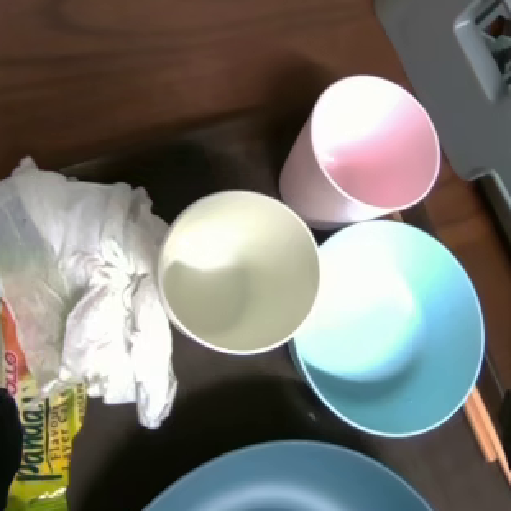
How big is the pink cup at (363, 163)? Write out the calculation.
True size ≈ 8.8 cm
Opposite edges: (329, 228), (404, 89)
Apparent size = √((404 - 329)² + (228 - 89)²) = 158 px
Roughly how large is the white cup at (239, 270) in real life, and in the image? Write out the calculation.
True size ≈ 7.5 cm
Opposite edges: (213, 349), (264, 196)
Apparent size = √((264 - 213)² + (349 - 196)²) = 161 px
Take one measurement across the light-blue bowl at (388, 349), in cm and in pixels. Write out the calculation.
True size ≈ 11.9 cm
Opposite edges: (364, 431), (422, 232)
Apparent size = √((422 - 364)² + (431 - 232)²) = 207 px
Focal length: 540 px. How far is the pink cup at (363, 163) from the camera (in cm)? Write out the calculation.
Distance = focal length · true size / apparent size = 540 · 8.8 / 158 = 30.1 cm
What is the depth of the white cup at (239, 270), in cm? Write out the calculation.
Distance = focal length · true size / apparent size = 540 · 7.5 / 161 = 25.2 cm
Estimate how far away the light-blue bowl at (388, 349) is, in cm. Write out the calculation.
Distance = focal length · true size / apparent size = 540 · 11.9 / 207 = 31.0 cm
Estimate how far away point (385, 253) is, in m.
0.333
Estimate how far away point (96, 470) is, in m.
0.282
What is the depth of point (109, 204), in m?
0.299
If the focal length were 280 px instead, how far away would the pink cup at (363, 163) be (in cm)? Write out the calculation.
Distance = focal length · true size / apparent size = 280 · 8.8 / 158 = 15.6 cm
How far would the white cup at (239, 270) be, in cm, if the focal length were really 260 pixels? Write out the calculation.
Distance = focal length · true size / apparent size = 260 · 7.5 / 161 = 12.1 cm
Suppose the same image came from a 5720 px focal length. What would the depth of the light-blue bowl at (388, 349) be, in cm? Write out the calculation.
Distance = focal length · true size / apparent size = 5720 · 11.9 / 207 = 328.8 cm
